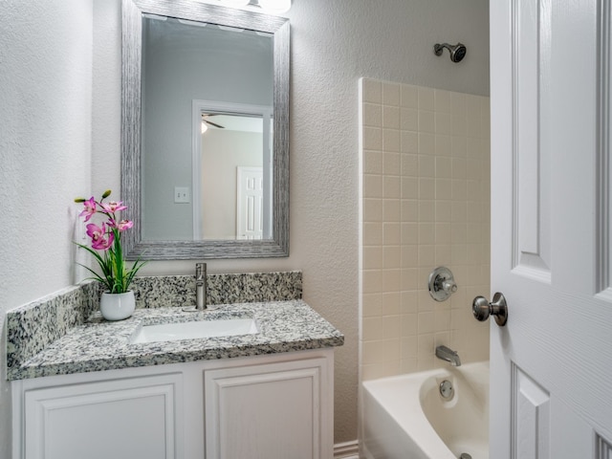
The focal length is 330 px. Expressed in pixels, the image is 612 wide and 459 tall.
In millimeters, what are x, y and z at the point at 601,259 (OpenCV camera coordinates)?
(374, 38, 424)

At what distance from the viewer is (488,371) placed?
160cm

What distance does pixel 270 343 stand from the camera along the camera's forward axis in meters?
0.94

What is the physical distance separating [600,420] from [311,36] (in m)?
1.56

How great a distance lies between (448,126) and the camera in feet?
5.38

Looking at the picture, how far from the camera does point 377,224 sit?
60.2 inches

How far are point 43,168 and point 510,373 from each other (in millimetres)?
1245

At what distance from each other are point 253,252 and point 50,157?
2.44 ft

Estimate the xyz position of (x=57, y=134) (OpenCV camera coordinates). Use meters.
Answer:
(-0.75, -0.29, 1.01)

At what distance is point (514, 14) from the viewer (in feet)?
2.02

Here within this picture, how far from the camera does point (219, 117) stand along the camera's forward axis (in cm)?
137

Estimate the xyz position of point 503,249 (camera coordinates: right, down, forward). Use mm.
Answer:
(385, 38, 651)

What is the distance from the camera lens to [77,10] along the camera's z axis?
1.13 meters

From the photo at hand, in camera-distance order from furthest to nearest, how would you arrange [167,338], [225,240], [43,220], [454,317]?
[454,317] → [225,240] → [167,338] → [43,220]

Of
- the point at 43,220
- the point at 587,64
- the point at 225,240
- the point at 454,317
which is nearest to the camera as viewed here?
the point at 587,64

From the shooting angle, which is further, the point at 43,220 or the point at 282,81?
the point at 282,81

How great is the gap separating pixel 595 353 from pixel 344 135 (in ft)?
4.12

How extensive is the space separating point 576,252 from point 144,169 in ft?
4.37

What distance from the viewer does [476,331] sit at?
1691 mm

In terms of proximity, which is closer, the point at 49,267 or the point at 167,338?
the point at 49,267

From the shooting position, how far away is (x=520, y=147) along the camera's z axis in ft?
1.96

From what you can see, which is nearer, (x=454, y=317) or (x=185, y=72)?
(x=185, y=72)

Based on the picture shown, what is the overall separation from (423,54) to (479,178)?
0.67m
